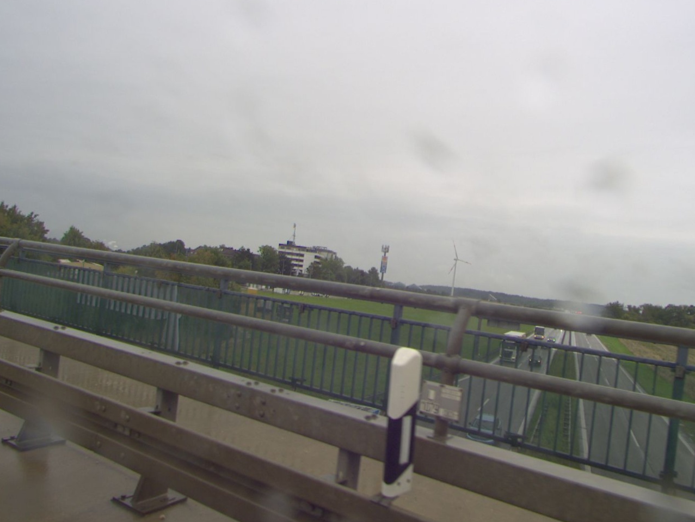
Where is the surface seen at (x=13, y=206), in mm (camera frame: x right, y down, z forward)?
(-40336, -6272, 68102)

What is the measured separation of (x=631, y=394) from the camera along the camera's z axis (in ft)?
13.0

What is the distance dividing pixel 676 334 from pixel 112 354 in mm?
7135

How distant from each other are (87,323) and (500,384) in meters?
6.27

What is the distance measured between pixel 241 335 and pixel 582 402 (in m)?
3.82

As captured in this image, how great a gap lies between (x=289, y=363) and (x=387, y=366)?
48.3 inches

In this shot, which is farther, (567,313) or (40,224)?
(40,224)

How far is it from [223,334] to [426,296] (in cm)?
455

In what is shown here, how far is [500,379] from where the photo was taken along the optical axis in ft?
15.0

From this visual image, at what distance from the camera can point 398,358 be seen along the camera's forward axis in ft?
17.0

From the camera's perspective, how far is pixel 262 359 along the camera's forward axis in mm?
6147

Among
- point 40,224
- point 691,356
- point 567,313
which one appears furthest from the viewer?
point 40,224

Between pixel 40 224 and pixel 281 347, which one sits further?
pixel 40 224

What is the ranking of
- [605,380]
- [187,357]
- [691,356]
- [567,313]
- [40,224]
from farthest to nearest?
[40,224] → [187,357] → [605,380] → [691,356] → [567,313]

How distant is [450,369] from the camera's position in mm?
4868

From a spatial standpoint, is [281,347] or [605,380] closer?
[605,380]

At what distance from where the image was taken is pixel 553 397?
4306 mm

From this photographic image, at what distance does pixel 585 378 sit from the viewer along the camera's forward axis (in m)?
4.19

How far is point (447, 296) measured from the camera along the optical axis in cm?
237

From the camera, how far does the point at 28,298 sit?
9.22m

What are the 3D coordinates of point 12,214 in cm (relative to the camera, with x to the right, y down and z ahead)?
(-3969, -521, 6677)

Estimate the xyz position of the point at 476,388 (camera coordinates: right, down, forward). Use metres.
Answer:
(1.15, 1.09, 4.67)

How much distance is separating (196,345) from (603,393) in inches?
187
